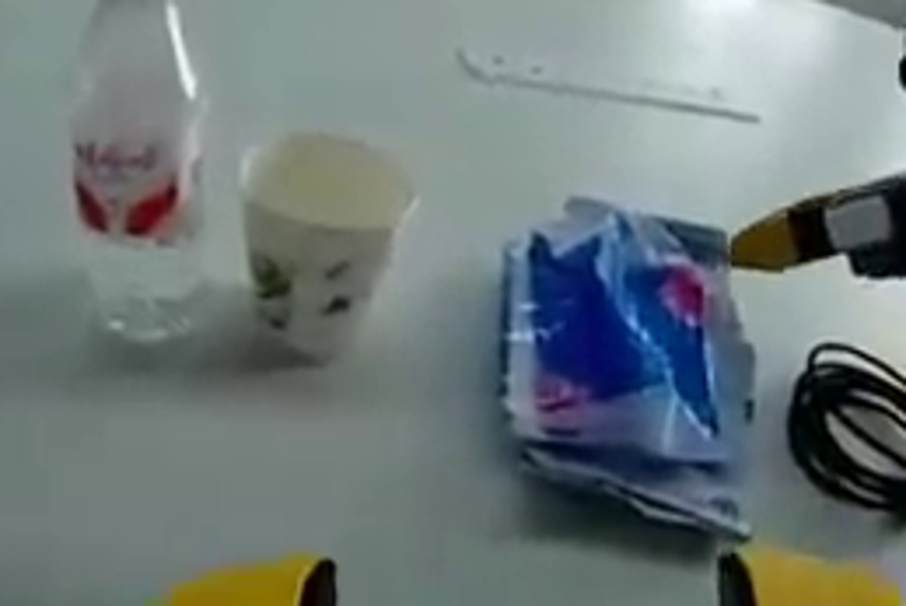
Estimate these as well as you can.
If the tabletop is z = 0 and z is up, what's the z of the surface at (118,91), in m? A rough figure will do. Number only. 0.12
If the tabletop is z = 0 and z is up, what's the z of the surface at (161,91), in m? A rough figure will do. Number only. 0.12
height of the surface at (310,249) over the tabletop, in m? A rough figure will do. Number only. 0.06
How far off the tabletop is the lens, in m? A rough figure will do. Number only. 0.25
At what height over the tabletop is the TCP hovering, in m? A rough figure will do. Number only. 0.14
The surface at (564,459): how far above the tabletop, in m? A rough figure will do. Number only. 0.02
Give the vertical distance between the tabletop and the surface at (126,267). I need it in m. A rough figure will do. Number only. 0.05
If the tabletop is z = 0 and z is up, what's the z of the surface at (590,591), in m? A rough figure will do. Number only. 0.00
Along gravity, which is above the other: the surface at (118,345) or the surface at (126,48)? surface at (126,48)
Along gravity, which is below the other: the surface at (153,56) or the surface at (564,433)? surface at (564,433)
